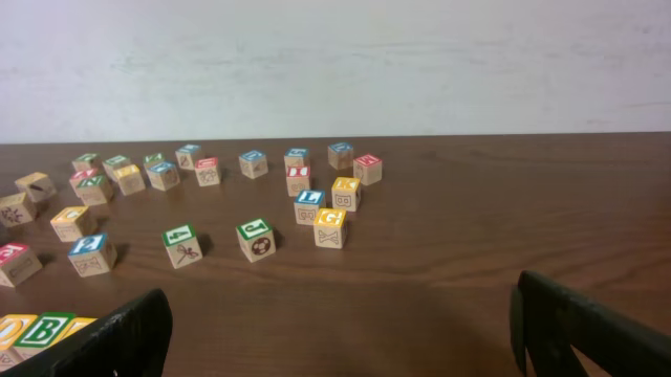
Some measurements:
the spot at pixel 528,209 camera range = 0.404 meters
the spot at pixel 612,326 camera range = 0.063 meters
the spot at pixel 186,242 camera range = 0.344 meters
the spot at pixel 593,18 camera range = 0.489 meters
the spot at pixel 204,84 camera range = 0.589 meters
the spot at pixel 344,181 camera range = 0.419 meters
